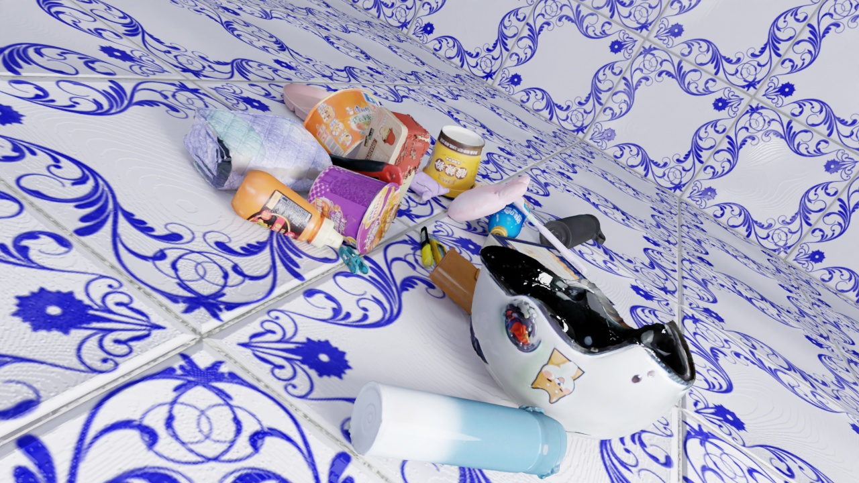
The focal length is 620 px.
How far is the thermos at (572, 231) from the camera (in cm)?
134.0
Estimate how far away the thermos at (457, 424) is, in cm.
58.8
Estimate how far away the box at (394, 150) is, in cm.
95.8
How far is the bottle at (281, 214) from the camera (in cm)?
80.3
